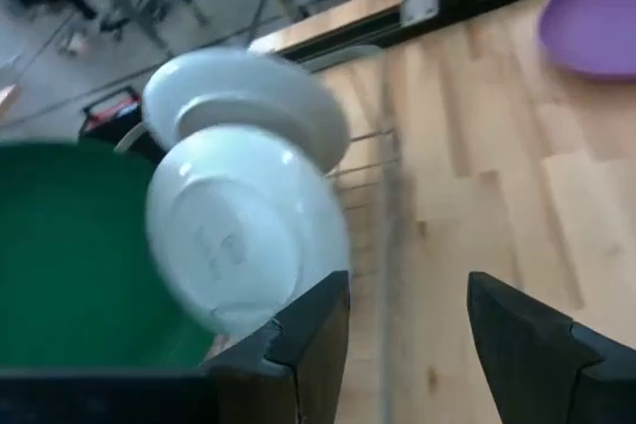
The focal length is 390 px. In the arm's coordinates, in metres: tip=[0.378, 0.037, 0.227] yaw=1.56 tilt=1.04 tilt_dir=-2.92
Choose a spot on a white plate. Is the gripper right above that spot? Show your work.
White plate: at (220, 85)
Spot straight below the gripper: (504, 422)
Gap right in the image ~ -0.168 m
Gap up in the image ~ 0.241 m
Image right, in the arm's axes = (cos(yaw), sin(yaw)) = (cos(1.56), sin(1.56)) = (0.011, 1.000)
Image up, in the arm's axes = (-sin(yaw), cos(yaw)) = (-1.000, 0.011)
Move = gap right * image right + gap up * image up = -0.168 * (0.011, 1.000) + 0.241 * (-1.000, 0.011) = (-0.243, -0.165) m
Target = tip + move = (0.378, 0.037) + (-0.243, -0.165) = (0.135, -0.128) m
Distance to move = sqrt((-0.243)**2 + (-0.165)**2) = 0.294 m
Lined up (within 0.02 m)? 0.294 >= 0.02, so no
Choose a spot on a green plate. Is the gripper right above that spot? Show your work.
Green plate: at (85, 312)
Spot straight below the gripper: (504, 422)
Gap right in the image ~ -0.329 m
Gap up in the image ~ 0.088 m
Image right, in the arm's axes = (cos(yaw), sin(yaw)) = (cos(1.56), sin(1.56)) = (0.011, 1.000)
Image up, in the arm's axes = (-sin(yaw), cos(yaw)) = (-1.000, 0.011)
Move = gap right * image right + gap up * image up = -0.329 * (0.011, 1.000) + 0.088 * (-1.000, 0.011) = (-0.092, -0.328) m
Target = tip + move = (0.378, 0.037) + (-0.092, -0.328) = (0.286, -0.291) m
Distance to move = sqrt((-0.092)**2 + (-0.328)**2) = 0.341 m
Lined up (within 0.02 m)? 0.341 >= 0.02, so no
